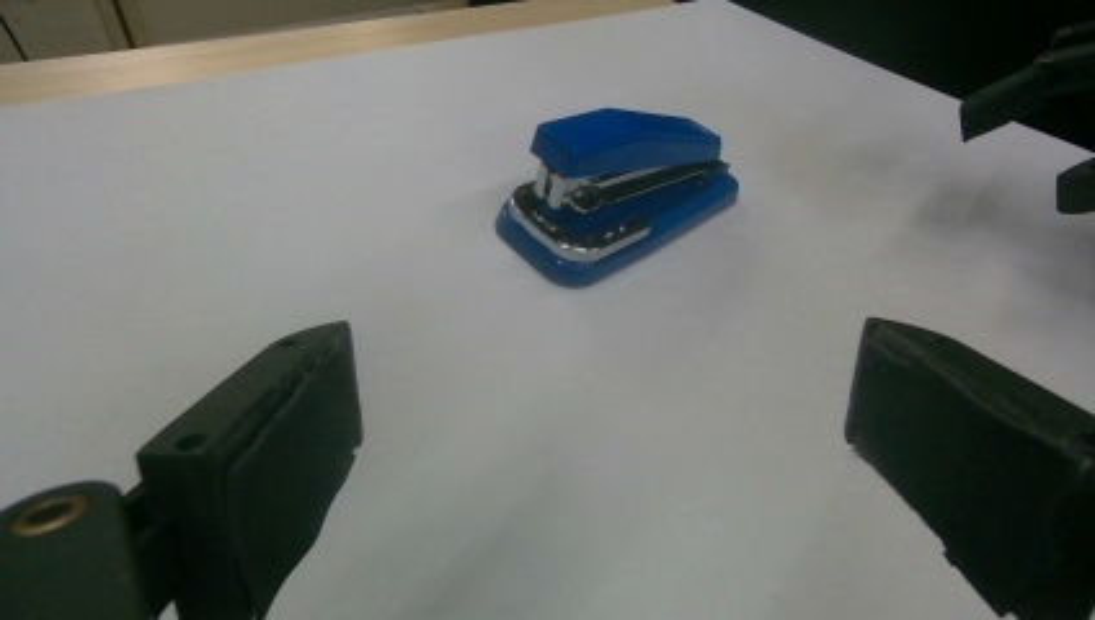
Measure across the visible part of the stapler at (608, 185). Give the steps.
Physical size: about 6.7 cm
Edges: (574, 116), (644, 255)
Apparent size = sqrt((644 - 574)^2 + (255 - 116)^2) = 156 px
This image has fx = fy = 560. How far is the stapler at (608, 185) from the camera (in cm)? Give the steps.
Distance from the camera = focal length * physical size / apparent size = 560 * 6.7 / 156 = 24.1 cm
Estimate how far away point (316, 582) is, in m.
0.142
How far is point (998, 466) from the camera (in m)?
0.066
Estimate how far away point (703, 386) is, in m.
0.208
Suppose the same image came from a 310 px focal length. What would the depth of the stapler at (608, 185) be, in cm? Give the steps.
Distance from the camera = focal length * physical size / apparent size = 310 * 6.7 / 156 = 13.3 cm
